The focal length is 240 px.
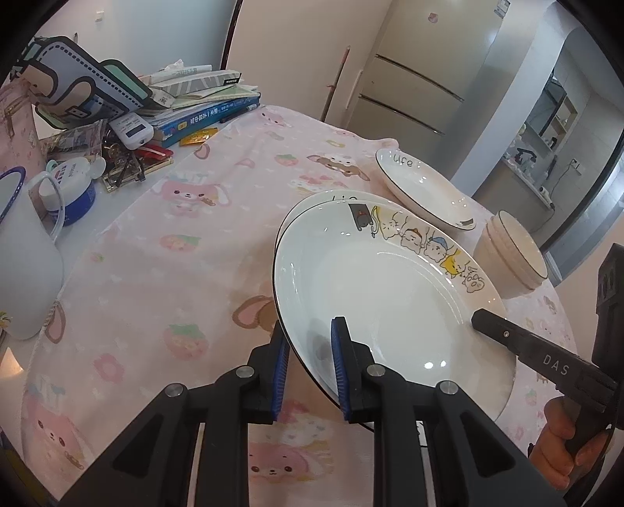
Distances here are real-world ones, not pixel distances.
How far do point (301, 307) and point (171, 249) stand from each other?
0.396ft

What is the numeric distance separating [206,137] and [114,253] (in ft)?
0.736

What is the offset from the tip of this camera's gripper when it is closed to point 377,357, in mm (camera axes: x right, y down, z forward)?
(44, 29, 19)

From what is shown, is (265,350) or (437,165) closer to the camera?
(265,350)

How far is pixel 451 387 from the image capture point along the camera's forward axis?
0.064m

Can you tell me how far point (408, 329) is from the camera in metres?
0.172

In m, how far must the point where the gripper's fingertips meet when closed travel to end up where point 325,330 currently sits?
0.014

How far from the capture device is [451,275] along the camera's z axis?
21.1 centimetres

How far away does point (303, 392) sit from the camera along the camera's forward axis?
0.463 ft

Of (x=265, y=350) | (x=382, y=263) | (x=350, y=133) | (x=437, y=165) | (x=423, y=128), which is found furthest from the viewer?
(x=437, y=165)

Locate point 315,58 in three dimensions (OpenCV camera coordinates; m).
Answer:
(0.024, -1.321, 1.123)

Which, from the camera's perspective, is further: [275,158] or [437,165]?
[437,165]

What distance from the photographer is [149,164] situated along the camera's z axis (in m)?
0.223

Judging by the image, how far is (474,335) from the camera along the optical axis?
0.171 metres

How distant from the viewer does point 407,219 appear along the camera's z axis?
220mm

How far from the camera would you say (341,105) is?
1.219m

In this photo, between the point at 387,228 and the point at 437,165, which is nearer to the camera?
the point at 387,228

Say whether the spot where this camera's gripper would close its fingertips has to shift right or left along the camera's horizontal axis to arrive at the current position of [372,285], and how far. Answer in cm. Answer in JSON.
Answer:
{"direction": "right", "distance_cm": 4.9}

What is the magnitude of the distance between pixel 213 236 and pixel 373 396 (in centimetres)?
17.7

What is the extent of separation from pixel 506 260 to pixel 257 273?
0.273 m

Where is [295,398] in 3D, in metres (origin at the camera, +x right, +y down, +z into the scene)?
(-0.011, 0.087, 0.137)

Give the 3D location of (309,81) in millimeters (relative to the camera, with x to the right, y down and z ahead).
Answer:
(-14, -1212, 1260)

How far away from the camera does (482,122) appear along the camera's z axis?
0.995 meters

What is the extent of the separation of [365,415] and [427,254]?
0.194 m

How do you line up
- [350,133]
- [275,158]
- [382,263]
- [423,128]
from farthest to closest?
[423,128] > [350,133] > [275,158] > [382,263]

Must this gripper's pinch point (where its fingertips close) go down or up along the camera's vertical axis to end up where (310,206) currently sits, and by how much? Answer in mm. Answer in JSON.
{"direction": "up", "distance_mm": 78}

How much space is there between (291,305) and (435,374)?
4.88 inches
